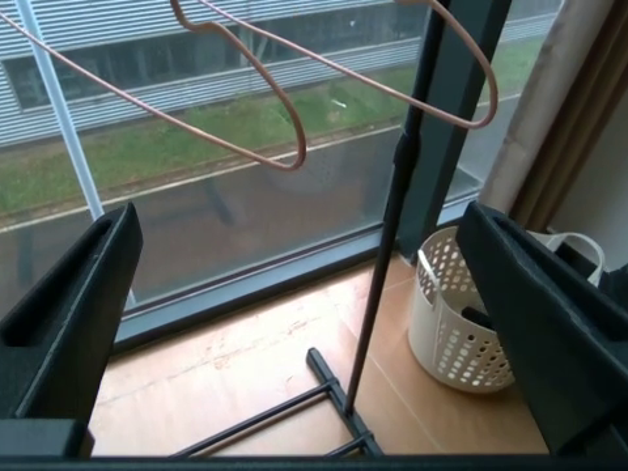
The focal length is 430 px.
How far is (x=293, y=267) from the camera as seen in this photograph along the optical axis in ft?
4.71

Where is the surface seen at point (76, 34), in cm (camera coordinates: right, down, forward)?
(-44.2, -37.5, 74.7)

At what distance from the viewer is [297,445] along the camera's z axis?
1.08 m

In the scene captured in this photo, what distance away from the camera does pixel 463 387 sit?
118.4 cm

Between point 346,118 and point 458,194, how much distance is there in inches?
28.54

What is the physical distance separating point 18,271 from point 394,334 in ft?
3.49

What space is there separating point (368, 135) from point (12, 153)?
924 mm

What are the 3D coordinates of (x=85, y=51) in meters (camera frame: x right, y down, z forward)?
(-0.437, -0.353, 0.770)

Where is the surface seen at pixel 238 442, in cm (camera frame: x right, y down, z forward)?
(-19.4, 53.1, 107.1)

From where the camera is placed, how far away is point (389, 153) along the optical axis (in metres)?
1.40

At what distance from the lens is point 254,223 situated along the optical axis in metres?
1.29

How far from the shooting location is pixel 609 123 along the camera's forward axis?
133.0cm

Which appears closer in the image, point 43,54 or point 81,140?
point 43,54

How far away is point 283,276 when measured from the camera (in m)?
1.40

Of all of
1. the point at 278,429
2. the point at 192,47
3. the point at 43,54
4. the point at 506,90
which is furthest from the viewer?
the point at 506,90

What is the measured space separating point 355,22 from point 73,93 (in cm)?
65.8

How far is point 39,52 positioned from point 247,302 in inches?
35.19

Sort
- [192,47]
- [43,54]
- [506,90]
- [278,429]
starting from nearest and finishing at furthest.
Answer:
[43,54]
[192,47]
[278,429]
[506,90]

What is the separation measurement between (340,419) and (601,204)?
3.454 feet

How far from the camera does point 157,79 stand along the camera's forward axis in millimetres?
873

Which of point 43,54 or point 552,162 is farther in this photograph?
point 552,162

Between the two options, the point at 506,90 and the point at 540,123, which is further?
the point at 506,90

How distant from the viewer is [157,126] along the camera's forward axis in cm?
93.7
